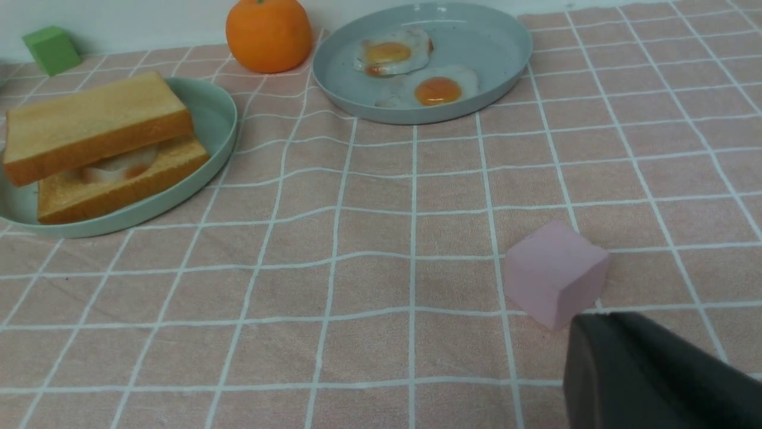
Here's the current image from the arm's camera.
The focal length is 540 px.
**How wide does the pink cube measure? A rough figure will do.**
5 cm.

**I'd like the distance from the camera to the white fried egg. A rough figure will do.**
37 cm.

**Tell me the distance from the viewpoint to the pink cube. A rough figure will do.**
25 cm.

